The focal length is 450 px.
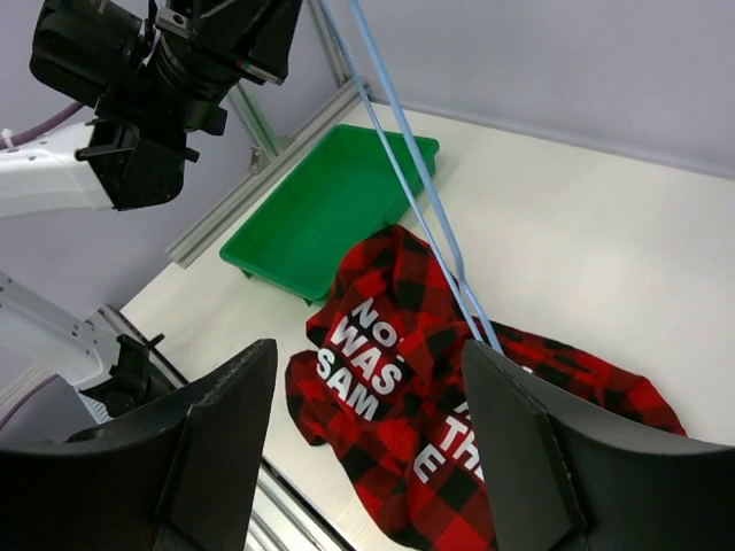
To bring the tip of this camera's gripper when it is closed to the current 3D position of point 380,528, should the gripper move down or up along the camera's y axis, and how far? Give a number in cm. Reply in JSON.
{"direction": "down", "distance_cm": 23.9}

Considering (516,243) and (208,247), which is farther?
(208,247)

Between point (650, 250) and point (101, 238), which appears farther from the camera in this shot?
point (101, 238)

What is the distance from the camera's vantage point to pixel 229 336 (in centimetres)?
74.2

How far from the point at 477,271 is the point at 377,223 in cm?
17.6

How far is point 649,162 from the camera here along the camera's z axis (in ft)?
2.34

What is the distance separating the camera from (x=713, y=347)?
0.52 metres

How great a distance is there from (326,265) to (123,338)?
32.5 cm

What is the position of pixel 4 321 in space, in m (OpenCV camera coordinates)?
(-0.382, 0.043, 0.461)

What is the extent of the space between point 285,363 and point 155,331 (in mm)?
284

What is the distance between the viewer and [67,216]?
75.5 cm

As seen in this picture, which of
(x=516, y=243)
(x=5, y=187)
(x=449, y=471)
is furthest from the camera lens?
(x=516, y=243)

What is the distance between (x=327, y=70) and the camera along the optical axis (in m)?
1.04

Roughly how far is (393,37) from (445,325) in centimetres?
65.6

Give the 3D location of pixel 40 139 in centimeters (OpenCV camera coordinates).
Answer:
(-27.3, -11.6, 36.6)

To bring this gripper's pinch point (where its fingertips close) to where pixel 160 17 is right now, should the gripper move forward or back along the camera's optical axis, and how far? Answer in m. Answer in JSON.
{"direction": "forward", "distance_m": 0.101}

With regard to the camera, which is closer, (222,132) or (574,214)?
(222,132)

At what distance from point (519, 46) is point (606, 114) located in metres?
0.18

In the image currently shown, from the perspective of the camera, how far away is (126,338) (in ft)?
2.00

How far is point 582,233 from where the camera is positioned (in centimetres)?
66.9

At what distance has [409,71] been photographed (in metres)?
0.95

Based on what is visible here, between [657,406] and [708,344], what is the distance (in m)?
0.11

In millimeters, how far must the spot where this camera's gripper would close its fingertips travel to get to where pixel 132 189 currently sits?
308

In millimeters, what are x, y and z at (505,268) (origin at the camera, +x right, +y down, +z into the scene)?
(200, -18, 670)

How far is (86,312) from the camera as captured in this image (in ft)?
2.80

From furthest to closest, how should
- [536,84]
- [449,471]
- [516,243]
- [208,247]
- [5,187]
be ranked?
1. [208,247]
2. [536,84]
3. [516,243]
4. [449,471]
5. [5,187]

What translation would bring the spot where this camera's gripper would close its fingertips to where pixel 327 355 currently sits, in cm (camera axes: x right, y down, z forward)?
(-5.1, 7.0, 38.6)
